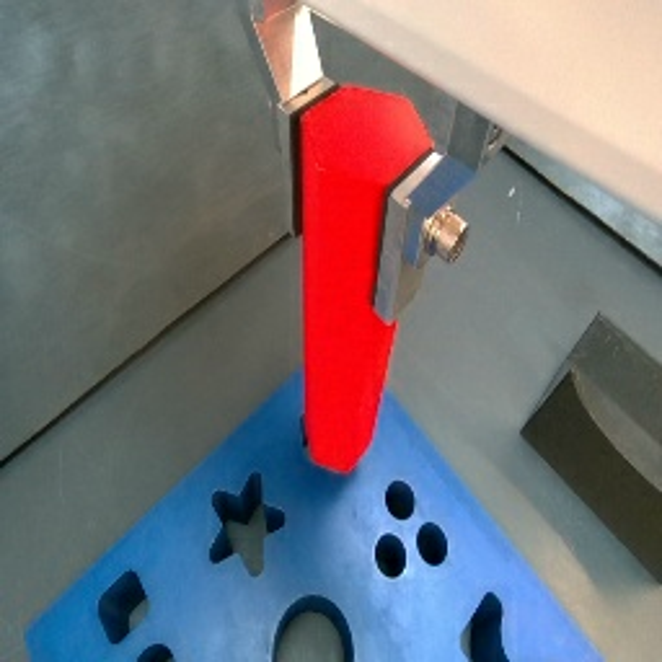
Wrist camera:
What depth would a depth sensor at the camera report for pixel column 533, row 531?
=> Approximately 29.5 centimeters.
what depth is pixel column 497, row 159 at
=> Approximately 48.4 centimeters.
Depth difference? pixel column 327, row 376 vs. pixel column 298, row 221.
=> Looks like 3.2 centimeters.
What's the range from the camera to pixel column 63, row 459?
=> The depth is 30.0 centimeters.
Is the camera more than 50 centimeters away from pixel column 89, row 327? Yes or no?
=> No
